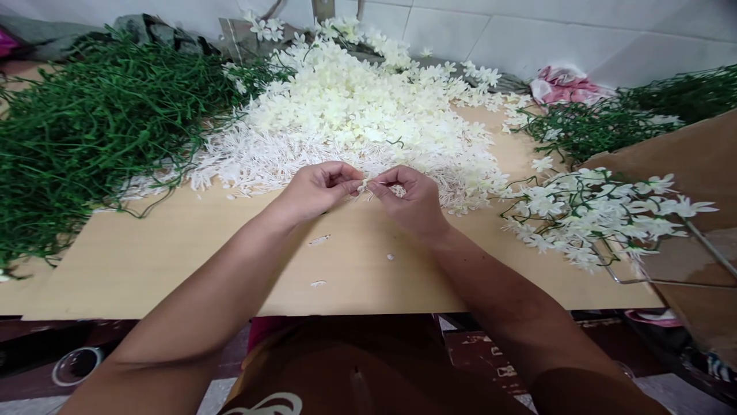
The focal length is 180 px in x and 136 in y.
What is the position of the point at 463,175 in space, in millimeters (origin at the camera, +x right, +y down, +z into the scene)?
(162, -71, 294)

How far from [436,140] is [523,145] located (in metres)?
0.212

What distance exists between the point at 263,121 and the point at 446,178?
319mm

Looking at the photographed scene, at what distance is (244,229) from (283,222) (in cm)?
4.0

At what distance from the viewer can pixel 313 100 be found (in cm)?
29.0

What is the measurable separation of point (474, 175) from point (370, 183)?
7.52 inches

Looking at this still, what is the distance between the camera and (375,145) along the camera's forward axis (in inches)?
11.95

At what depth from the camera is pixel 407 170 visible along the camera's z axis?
0.629 ft

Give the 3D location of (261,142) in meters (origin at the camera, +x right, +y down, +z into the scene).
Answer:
(-0.161, -0.137, 0.287)

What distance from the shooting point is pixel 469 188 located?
0.289 metres

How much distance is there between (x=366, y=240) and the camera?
0.839 feet

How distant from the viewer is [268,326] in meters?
0.330

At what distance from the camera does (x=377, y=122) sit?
1.038 feet

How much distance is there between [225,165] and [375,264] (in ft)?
0.964

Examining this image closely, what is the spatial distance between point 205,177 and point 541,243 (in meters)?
0.510

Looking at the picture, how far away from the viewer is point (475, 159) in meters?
0.321

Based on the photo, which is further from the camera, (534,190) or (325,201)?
(534,190)

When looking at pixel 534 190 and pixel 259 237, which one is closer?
pixel 259 237

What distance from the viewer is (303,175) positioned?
7.09 inches

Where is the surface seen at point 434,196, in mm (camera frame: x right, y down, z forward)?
(73, -16, 185)
